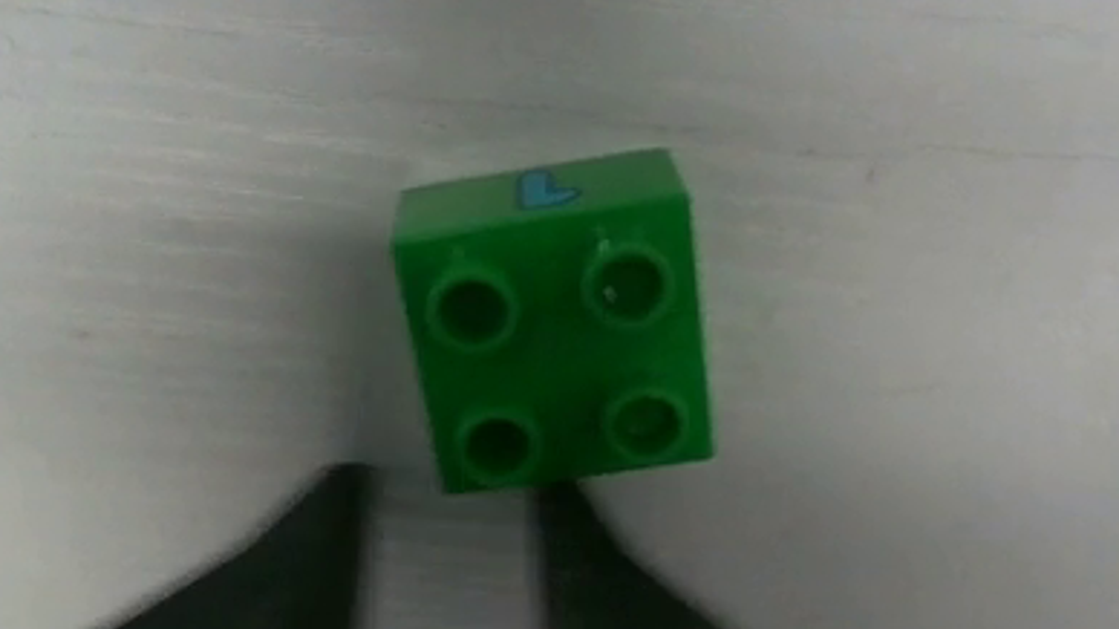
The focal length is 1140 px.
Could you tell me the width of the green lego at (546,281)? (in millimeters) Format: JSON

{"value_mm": 30}

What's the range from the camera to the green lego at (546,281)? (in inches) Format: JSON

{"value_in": 4.6}

